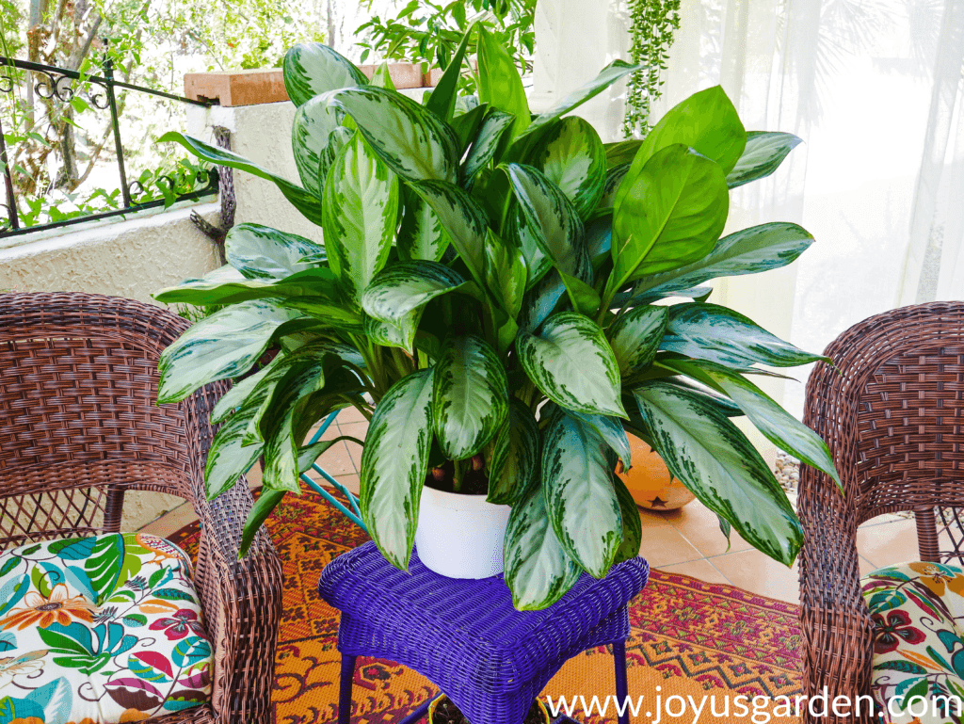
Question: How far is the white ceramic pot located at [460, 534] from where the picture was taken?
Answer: 152.4 centimetres

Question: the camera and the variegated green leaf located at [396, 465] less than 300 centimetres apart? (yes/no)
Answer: Yes

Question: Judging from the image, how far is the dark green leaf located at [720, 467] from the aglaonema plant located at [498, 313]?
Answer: 37.1 centimetres

